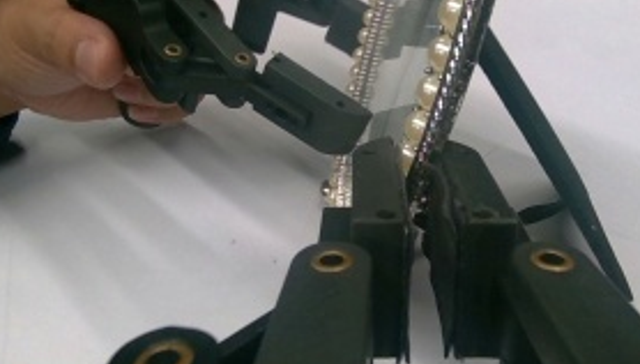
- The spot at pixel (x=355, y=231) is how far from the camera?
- 75 millimetres
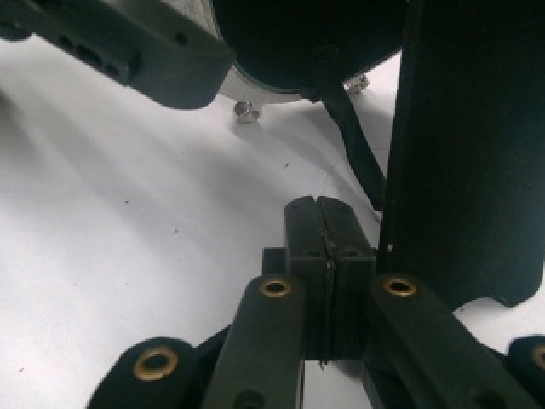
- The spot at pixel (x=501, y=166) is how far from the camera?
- 104 millimetres
